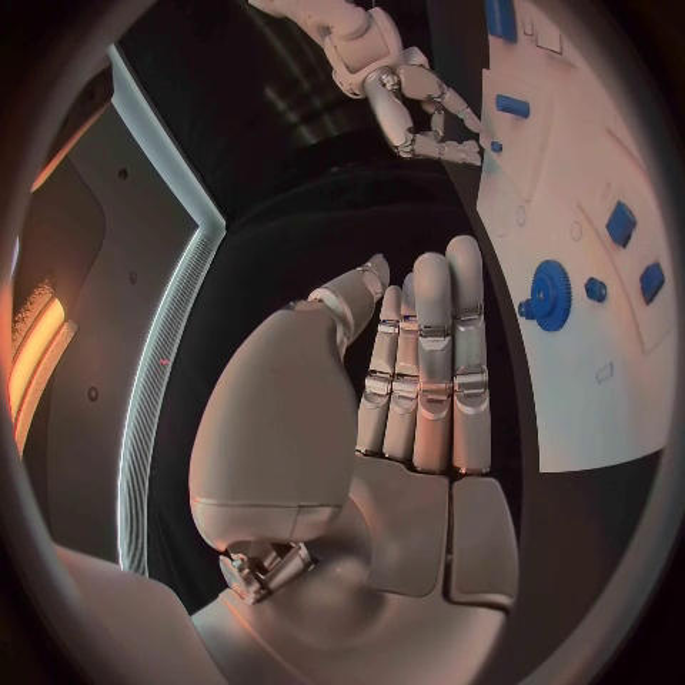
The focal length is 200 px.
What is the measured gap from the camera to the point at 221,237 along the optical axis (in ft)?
4.02

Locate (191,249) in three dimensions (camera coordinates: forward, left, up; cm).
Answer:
(102.6, 105.6, 51.7)

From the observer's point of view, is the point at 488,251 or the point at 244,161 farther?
the point at 244,161

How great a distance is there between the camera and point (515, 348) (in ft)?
0.72

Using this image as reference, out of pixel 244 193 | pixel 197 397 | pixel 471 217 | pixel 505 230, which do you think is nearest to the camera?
pixel 505 230

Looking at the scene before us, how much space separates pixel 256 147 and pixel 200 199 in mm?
568

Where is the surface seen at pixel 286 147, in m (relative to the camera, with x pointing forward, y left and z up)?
(0.912, 0.354, 0.947)

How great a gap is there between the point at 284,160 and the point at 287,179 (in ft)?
0.34

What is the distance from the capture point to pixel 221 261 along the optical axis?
1.07 metres

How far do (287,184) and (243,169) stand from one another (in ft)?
1.17

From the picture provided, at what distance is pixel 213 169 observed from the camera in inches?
40.03

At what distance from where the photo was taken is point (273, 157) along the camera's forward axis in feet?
3.15

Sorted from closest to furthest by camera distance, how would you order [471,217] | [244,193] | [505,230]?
[505,230] → [471,217] → [244,193]

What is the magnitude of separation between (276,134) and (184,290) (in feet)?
3.18

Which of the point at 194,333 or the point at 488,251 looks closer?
the point at 488,251

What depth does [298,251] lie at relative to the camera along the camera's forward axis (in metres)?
0.78

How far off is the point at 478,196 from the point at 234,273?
1.09m

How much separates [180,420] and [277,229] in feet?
3.06

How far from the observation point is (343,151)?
2.898 ft

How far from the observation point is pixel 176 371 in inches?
33.96

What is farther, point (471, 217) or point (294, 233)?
point (294, 233)

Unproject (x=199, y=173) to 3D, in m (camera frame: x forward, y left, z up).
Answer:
(1.032, 1.145, 1.065)

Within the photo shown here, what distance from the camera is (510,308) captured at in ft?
0.76
